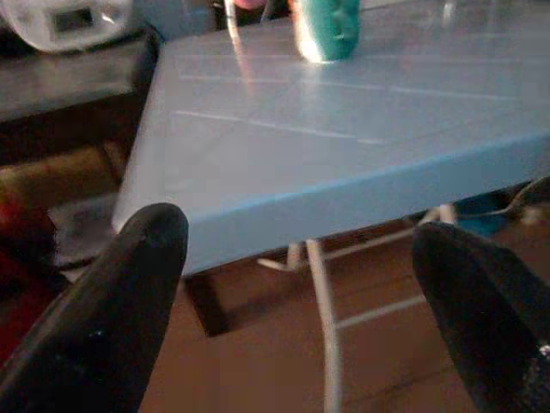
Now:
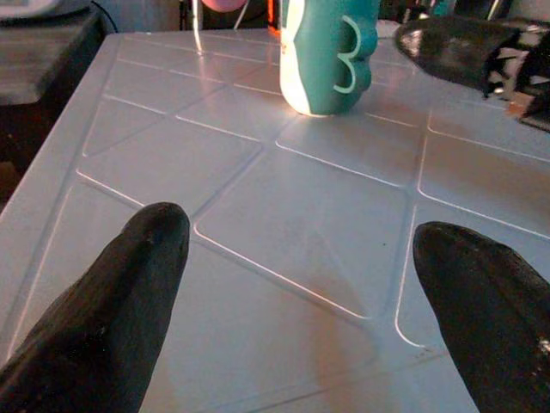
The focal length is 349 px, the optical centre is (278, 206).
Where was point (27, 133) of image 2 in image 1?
[126, 116]
